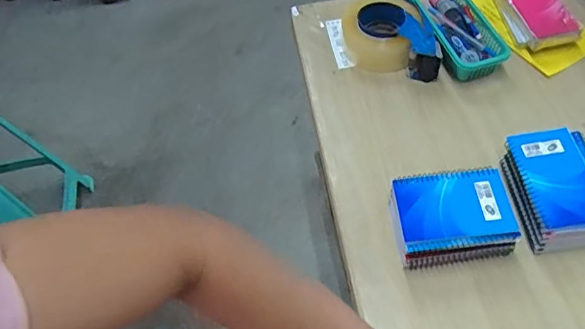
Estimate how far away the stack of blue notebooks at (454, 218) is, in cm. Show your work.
Endpoints: (392, 226), (512, 207)
True size ≈ 14.2 cm
Apparent size = √((512 - 392)² + (226 - 207)²) = 121 px
Focal length ≈ 480 px
Depth = focal length · true size / apparent size = 480 · 14.2 / 121 = 56.3 cm
